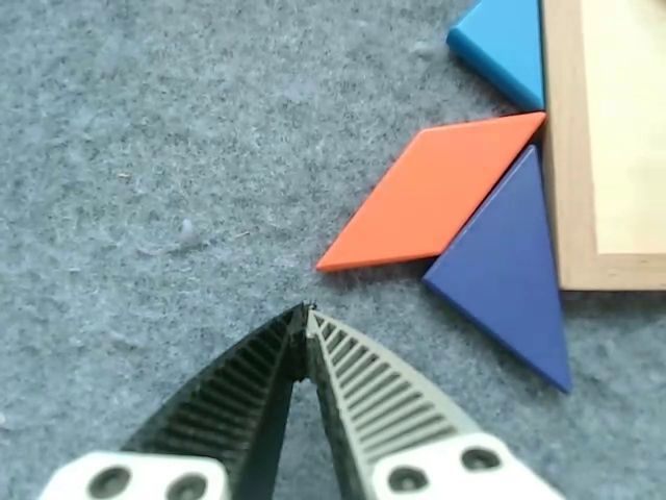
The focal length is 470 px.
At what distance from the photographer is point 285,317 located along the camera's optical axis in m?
0.125

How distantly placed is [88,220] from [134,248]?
0.060 feet

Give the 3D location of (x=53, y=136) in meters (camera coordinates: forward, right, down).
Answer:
(0.152, -0.090, -0.037)

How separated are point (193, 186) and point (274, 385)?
0.073 metres

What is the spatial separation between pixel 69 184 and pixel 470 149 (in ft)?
0.404

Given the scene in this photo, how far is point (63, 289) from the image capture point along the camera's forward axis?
5.76 inches

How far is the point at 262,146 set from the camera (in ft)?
0.467

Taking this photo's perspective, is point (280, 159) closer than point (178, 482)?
No

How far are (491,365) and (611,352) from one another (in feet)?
0.102

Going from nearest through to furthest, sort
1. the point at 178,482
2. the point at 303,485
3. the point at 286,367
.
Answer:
the point at 178,482, the point at 286,367, the point at 303,485

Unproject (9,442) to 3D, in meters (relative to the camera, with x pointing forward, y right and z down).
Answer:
(0.144, -0.099, 0.058)

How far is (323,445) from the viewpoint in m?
0.133

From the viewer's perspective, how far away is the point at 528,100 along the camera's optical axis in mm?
128

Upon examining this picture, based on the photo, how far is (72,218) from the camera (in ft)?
0.487

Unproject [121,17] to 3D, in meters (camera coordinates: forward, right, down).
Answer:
(0.153, -0.069, -0.076)

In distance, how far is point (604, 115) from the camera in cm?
12.7

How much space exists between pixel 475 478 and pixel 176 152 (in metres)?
0.121

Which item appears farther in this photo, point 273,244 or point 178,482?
point 273,244

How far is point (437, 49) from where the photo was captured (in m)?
0.139

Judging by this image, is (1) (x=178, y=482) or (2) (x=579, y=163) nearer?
(1) (x=178, y=482)

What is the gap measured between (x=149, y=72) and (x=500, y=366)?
0.138 m

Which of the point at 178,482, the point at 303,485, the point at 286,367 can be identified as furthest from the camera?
the point at 303,485

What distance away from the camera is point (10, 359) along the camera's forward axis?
14.6 centimetres
